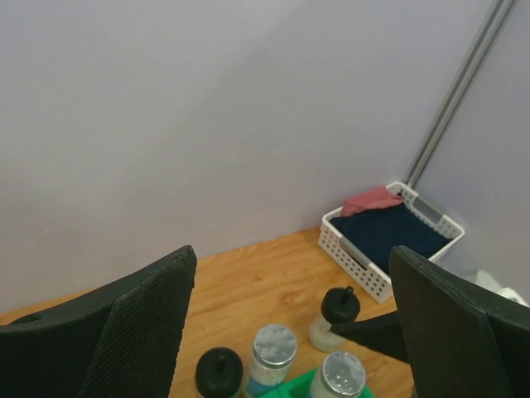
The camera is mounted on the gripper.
What's the camera depth reading for the black knob lid at pixel (219, 365) (centimetres)? Looks like 44.4 cm.
How far does the black knob lid at pixel (219, 365) sit to either side of the jaws (centimetres)? Maybe 9.4 cm to the left.
